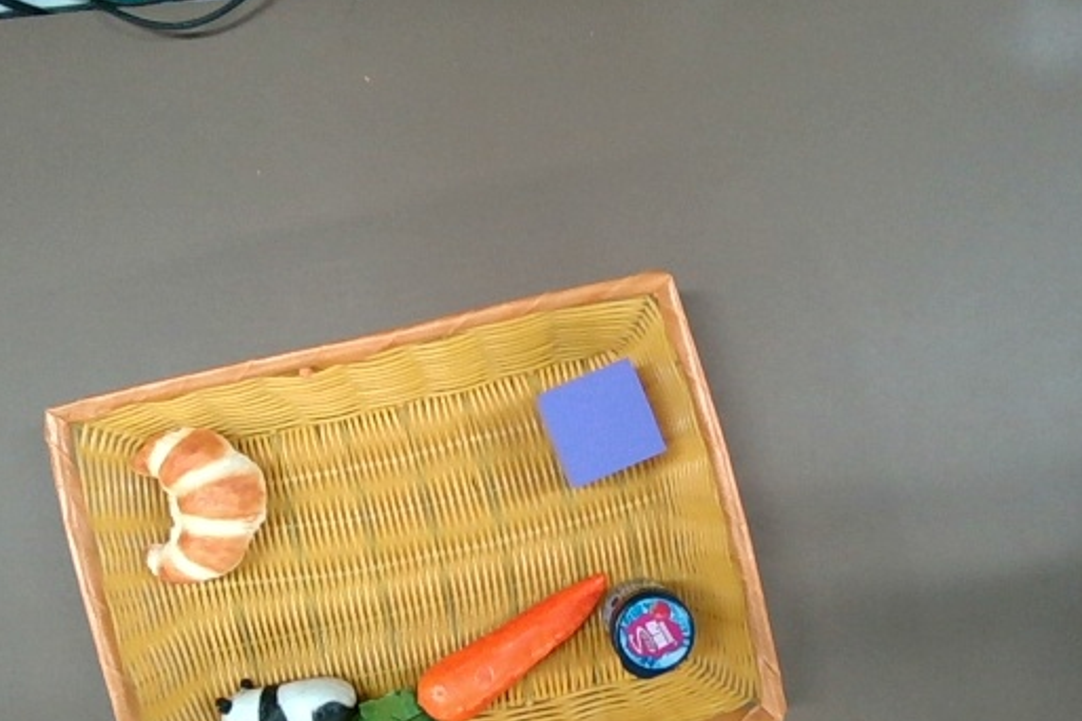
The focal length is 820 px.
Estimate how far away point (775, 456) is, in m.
0.553
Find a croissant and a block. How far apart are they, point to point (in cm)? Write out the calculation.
Croissant: pixel (211, 481), depth ≈ 50.4 cm
Block: pixel (600, 420), depth ≈ 48.8 cm
Offset in the image plane ≈ 24.1 cm
Depth offset = 50.4 − 48.8 = 1.6 cm
Total distance = √(offset in the image plane² + depth offset²) = √(24.1² + 1.6²) = 24.2 cm
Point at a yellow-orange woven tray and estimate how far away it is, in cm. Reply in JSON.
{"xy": [427, 515], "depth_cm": 55.1}
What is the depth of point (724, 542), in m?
0.496
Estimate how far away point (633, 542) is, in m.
0.547
